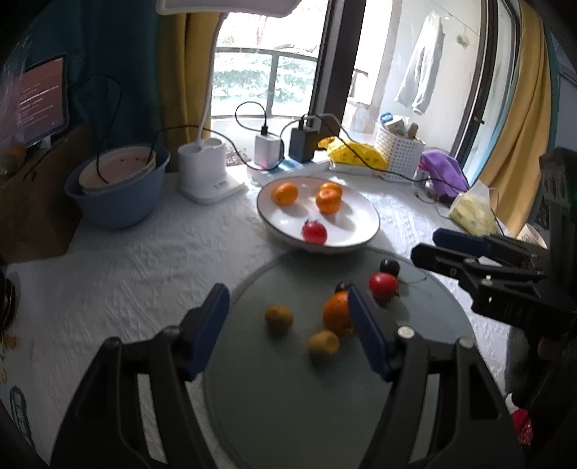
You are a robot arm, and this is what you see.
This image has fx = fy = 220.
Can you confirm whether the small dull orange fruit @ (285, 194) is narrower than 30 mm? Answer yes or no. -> no
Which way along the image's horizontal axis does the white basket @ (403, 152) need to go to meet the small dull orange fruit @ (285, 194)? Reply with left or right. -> left
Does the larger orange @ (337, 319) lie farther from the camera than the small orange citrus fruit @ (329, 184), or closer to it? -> closer
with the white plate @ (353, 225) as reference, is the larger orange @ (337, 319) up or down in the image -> down
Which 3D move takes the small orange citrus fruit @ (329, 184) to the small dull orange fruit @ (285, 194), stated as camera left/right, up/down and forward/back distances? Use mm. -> left by 71 mm, down by 22 mm, back by 27 mm
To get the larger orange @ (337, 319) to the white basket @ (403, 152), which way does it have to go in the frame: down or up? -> up
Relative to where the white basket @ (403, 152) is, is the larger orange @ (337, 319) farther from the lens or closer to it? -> closer
